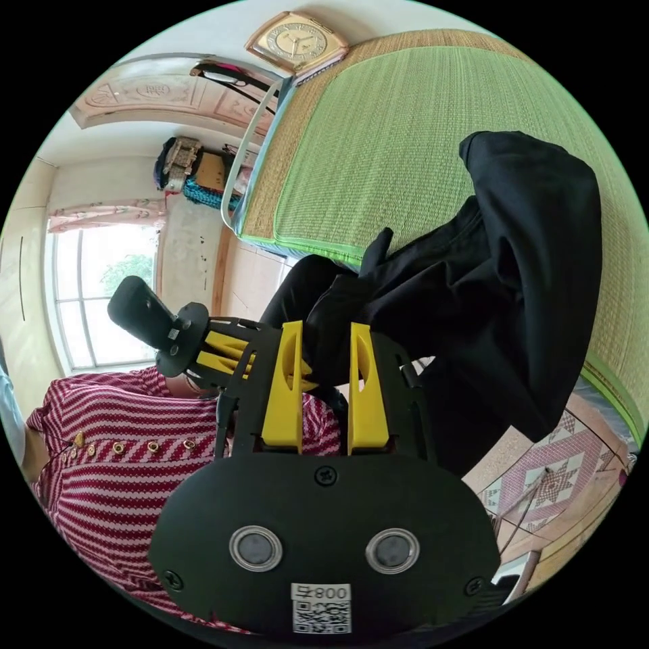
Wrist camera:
For this image, determine the depth of pixel <210, 362>. Measure in centimetres. 15 centimeters
